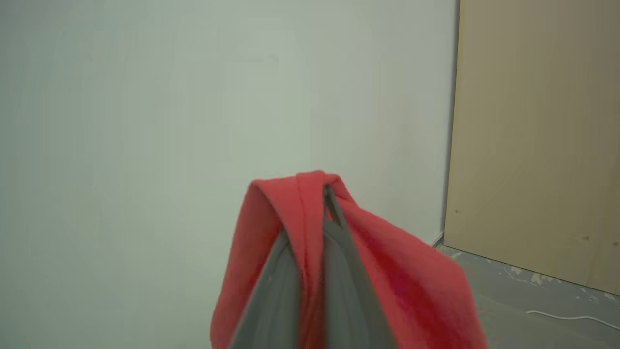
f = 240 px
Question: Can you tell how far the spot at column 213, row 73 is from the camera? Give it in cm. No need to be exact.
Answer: 37 cm.

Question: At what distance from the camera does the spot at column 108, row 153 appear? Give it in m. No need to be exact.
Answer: 0.30 m.

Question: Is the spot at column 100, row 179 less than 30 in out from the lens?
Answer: Yes.

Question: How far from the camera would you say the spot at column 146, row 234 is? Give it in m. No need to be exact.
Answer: 0.35 m.

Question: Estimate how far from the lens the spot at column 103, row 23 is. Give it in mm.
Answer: 276 mm.

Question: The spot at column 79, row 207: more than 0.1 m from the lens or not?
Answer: Yes.

